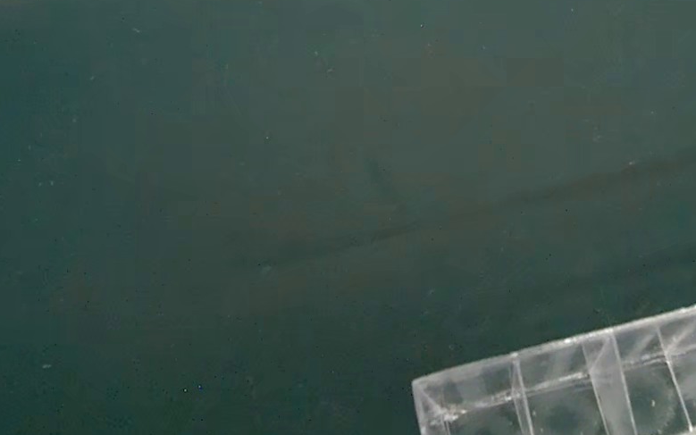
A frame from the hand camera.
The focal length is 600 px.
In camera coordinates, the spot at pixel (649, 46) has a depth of nine inches.
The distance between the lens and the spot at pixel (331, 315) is nine inches.
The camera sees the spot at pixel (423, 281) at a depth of nine inches.
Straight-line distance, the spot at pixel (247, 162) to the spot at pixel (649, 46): seven inches.
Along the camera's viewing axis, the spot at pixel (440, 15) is ten inches out.
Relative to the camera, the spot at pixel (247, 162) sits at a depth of ten inches.
